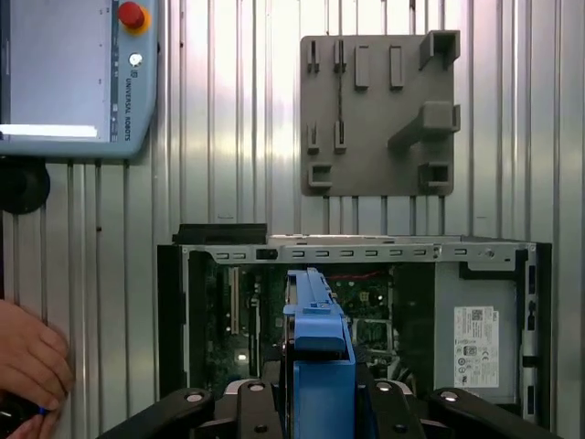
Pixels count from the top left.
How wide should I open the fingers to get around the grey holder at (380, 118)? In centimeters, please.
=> 20.3 cm.
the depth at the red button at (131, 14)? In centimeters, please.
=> 44.2 cm.
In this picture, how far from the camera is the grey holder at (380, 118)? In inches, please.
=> 19.3 in.
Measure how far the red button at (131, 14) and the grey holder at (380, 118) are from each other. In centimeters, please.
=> 34.3 cm.
